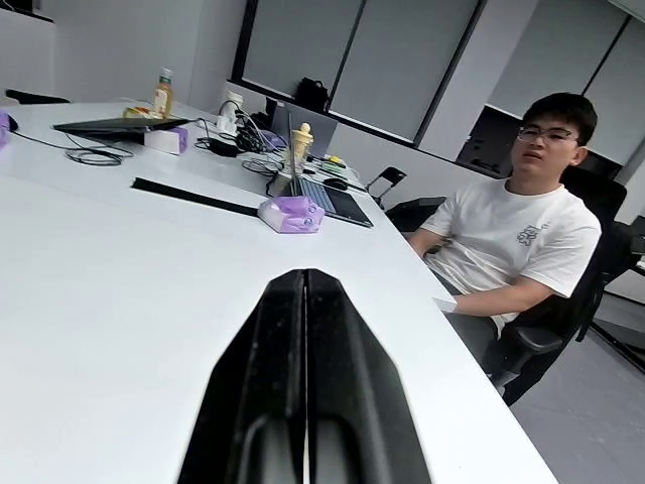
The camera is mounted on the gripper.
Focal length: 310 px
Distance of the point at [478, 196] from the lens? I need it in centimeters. 110.8 centimeters.
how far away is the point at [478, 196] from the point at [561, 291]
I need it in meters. Somewhere around 0.408 meters.
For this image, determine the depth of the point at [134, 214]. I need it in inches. Roughly 20.6 inches from the viewpoint.
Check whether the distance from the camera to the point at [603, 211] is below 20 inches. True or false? False.
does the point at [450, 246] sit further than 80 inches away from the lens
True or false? False.
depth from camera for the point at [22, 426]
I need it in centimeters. Its depth is about 21.2 centimeters.
